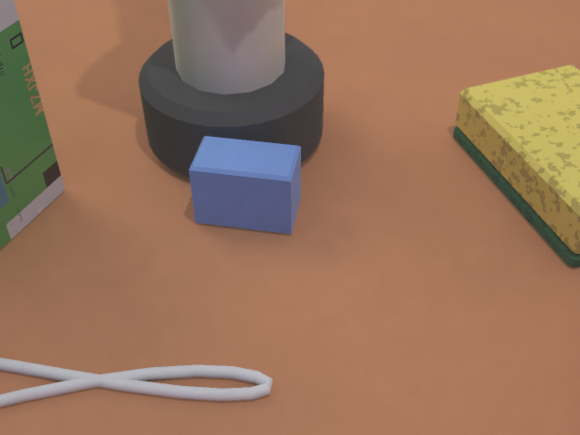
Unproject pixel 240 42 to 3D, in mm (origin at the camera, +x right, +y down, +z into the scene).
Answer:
(-18, -64, 278)

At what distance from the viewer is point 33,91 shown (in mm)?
270

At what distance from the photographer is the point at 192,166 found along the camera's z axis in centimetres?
27.1

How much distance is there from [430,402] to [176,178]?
5.45 inches

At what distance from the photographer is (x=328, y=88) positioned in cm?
35.8

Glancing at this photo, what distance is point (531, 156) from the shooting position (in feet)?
0.913

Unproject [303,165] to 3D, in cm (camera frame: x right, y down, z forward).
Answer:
(0.5, -2.1, 31.5)

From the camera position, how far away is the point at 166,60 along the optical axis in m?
0.310

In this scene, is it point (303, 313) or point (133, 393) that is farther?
point (303, 313)

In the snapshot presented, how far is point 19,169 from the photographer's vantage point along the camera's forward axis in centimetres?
27.6

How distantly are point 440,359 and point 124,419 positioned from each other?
9.9 cm

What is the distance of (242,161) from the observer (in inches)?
10.73

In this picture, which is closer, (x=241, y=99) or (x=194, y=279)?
(x=194, y=279)

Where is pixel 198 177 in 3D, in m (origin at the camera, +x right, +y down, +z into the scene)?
(-0.032, -0.014, 0.272)

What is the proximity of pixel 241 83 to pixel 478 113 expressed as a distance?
0.094 metres

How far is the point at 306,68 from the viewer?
0.305 m

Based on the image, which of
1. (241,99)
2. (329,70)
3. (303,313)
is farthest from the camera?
(329,70)

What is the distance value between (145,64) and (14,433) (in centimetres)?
15.5

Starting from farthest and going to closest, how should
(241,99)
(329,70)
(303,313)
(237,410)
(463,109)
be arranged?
(329,70) → (463,109) → (241,99) → (303,313) → (237,410)

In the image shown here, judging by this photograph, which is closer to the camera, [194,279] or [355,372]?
[355,372]

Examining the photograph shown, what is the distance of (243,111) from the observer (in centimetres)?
28.3

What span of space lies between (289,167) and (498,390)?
0.102 meters

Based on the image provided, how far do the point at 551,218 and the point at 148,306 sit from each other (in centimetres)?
14.5
